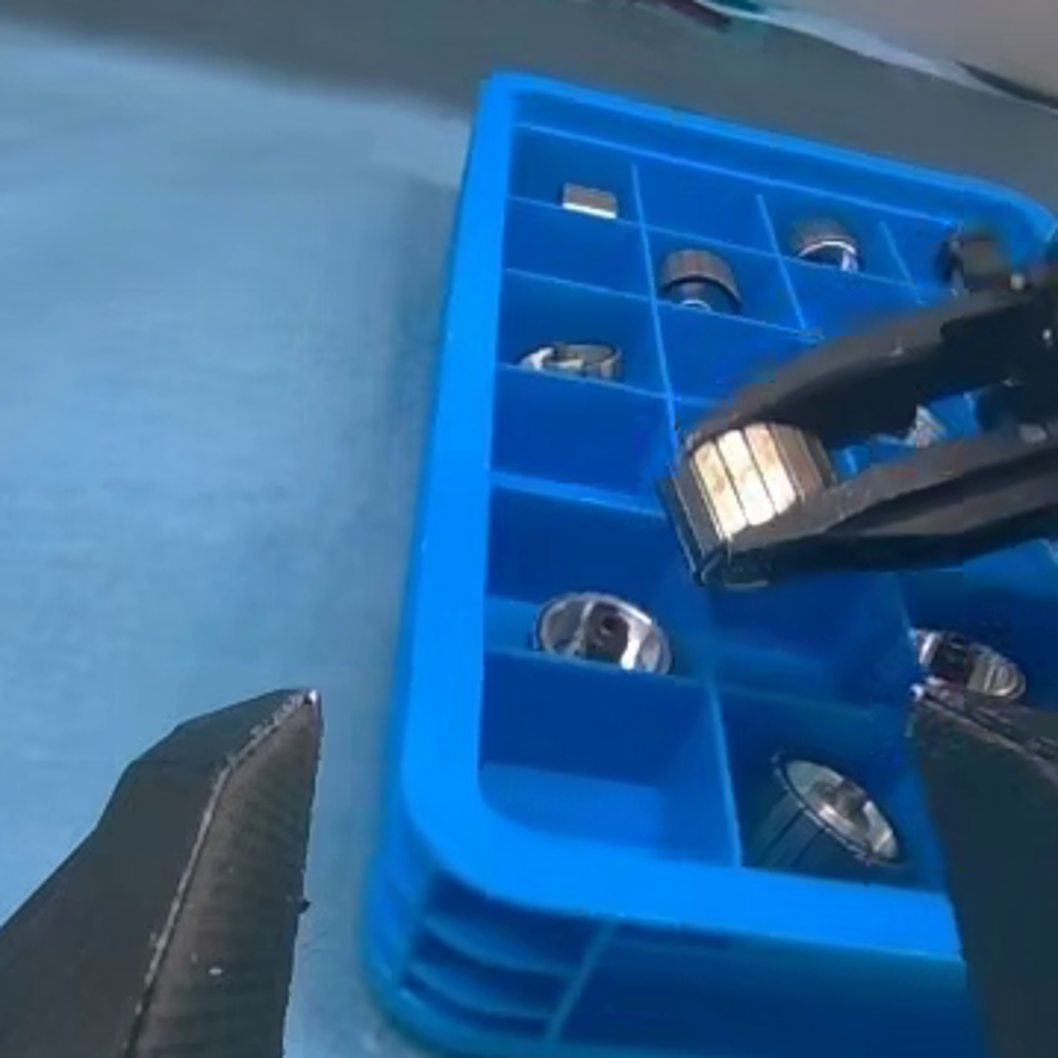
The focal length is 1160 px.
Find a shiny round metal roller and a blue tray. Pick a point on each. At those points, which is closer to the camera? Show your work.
Shiny round metal roller: at (587, 626), depth ≈ 24.7 cm
Blue tray: at (567, 915), depth ≈ 16.7 cm
Depths: 16.7 < 24.7
Closer: blue tray
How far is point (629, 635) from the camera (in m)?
0.245
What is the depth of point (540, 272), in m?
0.381
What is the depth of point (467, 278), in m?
0.295
